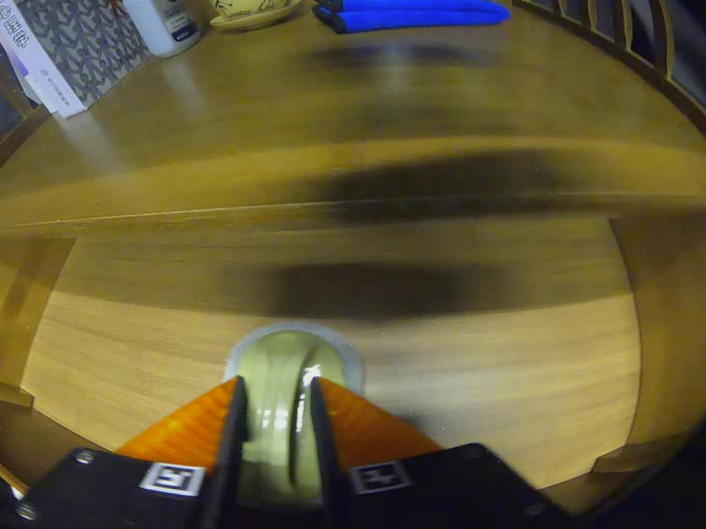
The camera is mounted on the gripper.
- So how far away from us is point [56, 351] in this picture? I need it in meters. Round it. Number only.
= 0.17
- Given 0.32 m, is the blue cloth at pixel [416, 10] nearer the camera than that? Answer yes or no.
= Yes.
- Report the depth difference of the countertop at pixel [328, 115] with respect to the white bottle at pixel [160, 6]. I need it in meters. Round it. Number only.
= -0.04
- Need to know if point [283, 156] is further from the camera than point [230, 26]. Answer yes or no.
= No.
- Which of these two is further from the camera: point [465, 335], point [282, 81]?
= point [465, 335]
